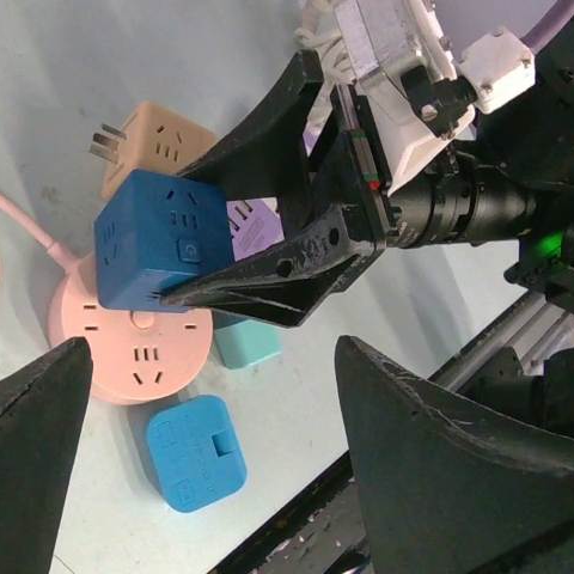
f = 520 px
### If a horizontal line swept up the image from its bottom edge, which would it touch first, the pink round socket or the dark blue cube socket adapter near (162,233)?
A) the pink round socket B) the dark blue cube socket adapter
A

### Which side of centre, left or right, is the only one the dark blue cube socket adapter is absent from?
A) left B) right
B

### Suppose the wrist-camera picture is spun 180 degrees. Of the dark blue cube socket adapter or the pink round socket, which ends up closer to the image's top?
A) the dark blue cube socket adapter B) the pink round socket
B

